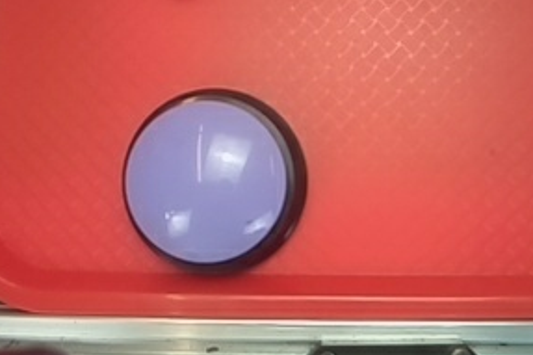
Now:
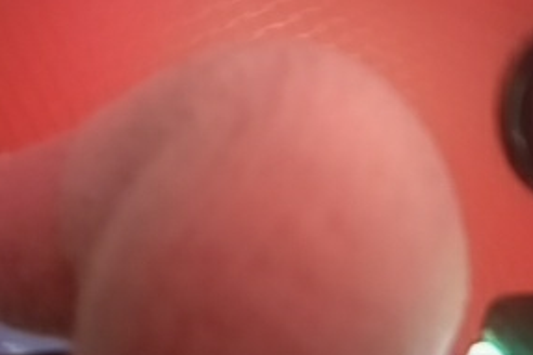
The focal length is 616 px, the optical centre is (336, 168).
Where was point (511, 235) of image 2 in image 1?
out of view
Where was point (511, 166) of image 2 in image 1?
out of view
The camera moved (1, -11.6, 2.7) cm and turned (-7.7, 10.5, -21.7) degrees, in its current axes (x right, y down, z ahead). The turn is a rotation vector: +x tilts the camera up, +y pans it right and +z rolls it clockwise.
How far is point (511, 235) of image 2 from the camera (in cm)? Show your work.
In image 1: out of view, so can't triangulate
Depth ≈ 27.8 cm
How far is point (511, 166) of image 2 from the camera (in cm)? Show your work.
In image 1: out of view, so can't triangulate
Depth ≈ 27.3 cm
